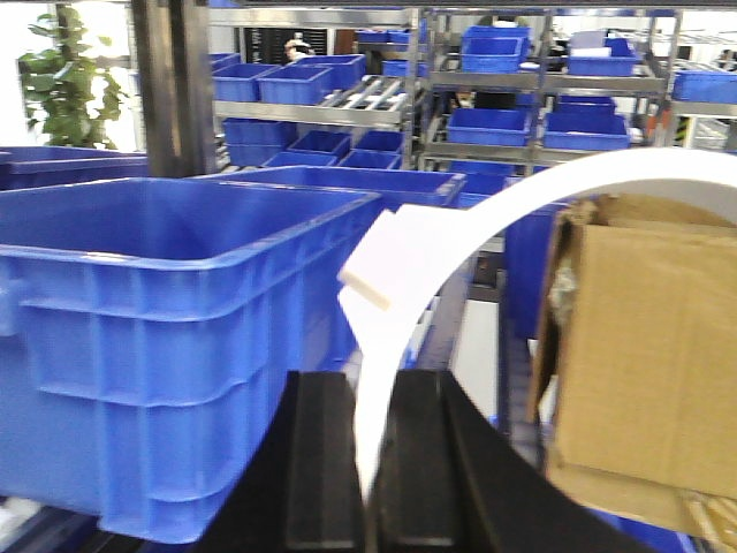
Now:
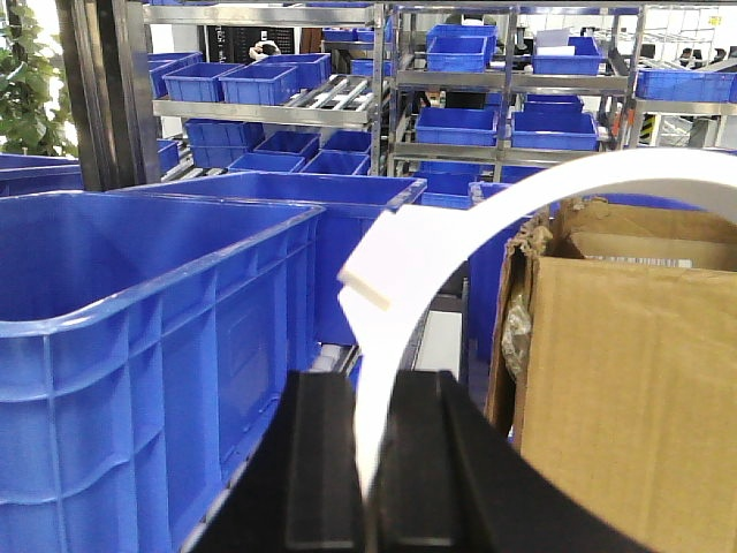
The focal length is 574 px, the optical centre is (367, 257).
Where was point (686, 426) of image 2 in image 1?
[708, 368]
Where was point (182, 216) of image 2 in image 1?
[248, 200]
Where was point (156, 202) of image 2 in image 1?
[224, 188]
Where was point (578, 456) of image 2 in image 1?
[614, 395]
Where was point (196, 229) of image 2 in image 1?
[261, 212]
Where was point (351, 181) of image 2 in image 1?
[393, 175]
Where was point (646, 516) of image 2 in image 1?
[673, 446]
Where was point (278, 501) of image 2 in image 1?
on the gripper
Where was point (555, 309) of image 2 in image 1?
[597, 268]
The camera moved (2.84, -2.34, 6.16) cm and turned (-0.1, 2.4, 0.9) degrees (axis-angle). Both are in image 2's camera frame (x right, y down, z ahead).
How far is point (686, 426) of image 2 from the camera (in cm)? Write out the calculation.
In image 1: (708, 368)
Lens distortion: small
With the camera's turn undone = (708, 368) rotated by (0.1, -2.4, -0.9) degrees = (678, 359)
Shift in y = 359 − 426 = -67 px
Pixels from centre = 359 − 257 = 102 px
Depth = (focal length × move down − pixels from centre × move ahead) / shift = (574 × (-2.34) − 102 × 6.16) / (-67) = (-1343.16 − 628.32) / (-67) = -1971.48 / (-67) = 29.4 cm
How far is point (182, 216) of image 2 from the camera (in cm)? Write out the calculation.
In image 1: (248, 200)
Lens distortion: small
With the camera's turn undone = (248, 200) rotated by (0.1, -2.4, -0.9) degrees = (222, 201)
Shift in x = 222 − 182 = 40 px
Pixels from centre = 222 − 367 = -145 px
Depth = (focal length × move right − pixels from centre × move ahead) / shift = (574 × 2.84 − (-145) × 6.16) / 40 = (1630.16 − (-893.2)) / 40 = 2523.36 / 40 = 63.1 cm
